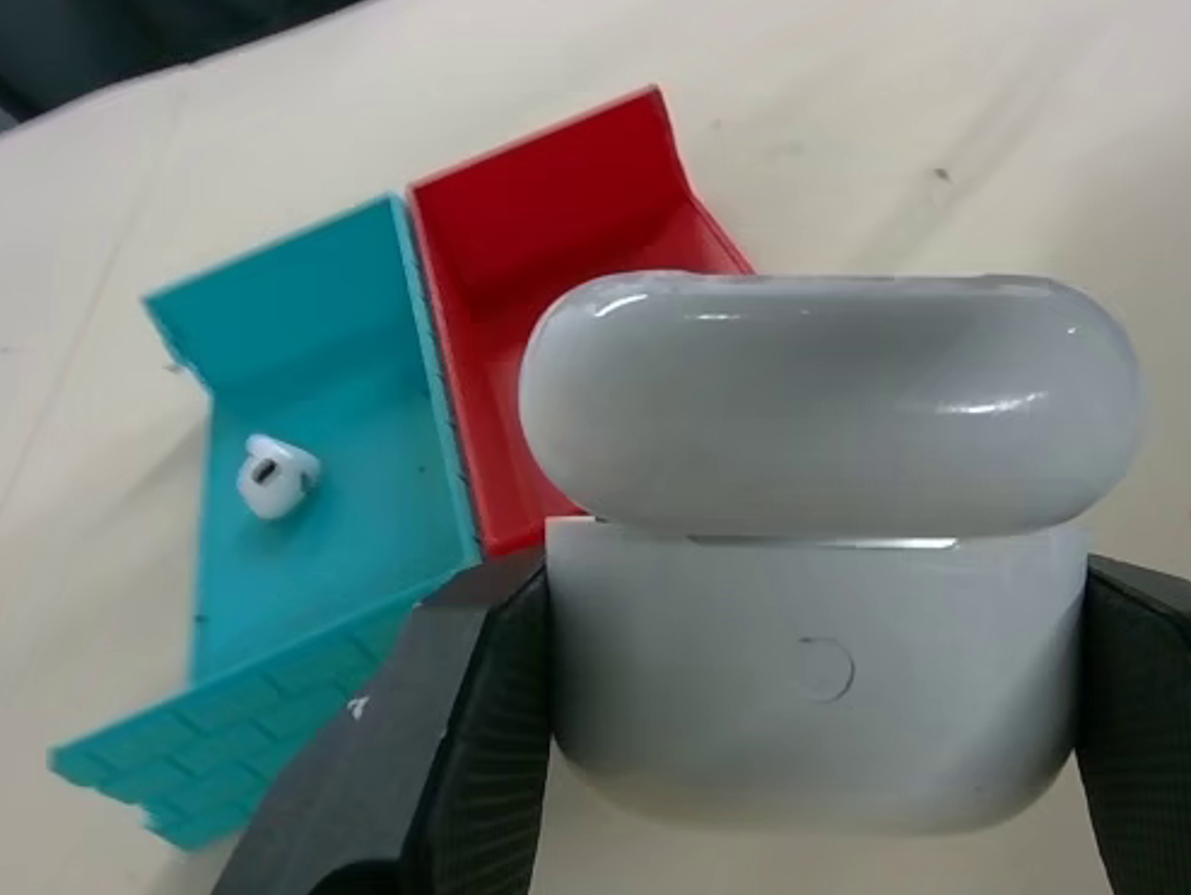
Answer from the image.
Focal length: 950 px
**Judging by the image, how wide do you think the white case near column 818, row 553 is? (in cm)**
2.5 cm

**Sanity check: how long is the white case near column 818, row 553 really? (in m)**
0.048 m

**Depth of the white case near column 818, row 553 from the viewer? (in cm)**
8.4 cm

